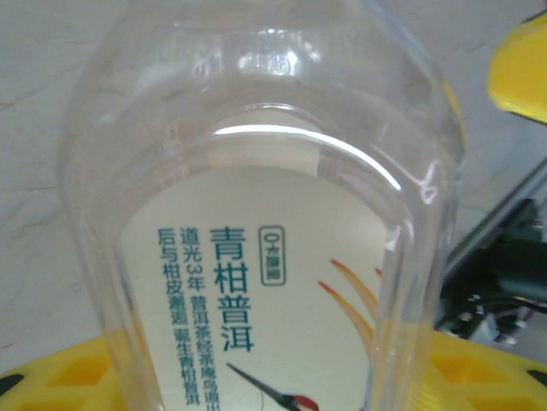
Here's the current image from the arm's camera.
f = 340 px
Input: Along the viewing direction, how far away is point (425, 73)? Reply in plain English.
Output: The z-distance from the camera to point (425, 73) is 31.2 cm.
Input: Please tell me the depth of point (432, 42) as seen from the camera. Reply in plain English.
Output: Point (432, 42) sits 31.6 cm from the camera.
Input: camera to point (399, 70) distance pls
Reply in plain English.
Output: Seen from the camera, point (399, 70) lies at a depth of 28.8 cm.
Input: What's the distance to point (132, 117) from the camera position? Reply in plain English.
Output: Seen from the camera, point (132, 117) lies at a depth of 19.0 cm.
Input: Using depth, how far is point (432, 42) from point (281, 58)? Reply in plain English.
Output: The real-world distance between point (432, 42) and point (281, 58) is approximately 16.8 cm.
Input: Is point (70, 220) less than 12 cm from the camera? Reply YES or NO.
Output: NO
